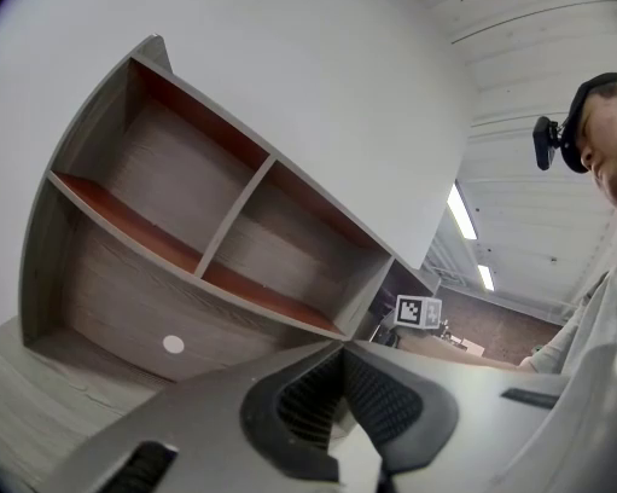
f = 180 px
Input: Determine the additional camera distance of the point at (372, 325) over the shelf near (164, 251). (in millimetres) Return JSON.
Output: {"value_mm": 337}
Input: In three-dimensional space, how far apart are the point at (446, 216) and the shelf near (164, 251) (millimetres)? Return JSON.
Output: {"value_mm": 3377}
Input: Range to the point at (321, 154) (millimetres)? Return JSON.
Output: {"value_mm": 422}
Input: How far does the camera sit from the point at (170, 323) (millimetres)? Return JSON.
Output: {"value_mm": 341}
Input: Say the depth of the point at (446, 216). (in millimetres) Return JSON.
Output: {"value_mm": 2494}
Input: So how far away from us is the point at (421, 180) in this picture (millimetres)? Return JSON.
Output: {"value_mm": 586}
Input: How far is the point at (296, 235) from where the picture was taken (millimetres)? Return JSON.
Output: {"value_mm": 421}
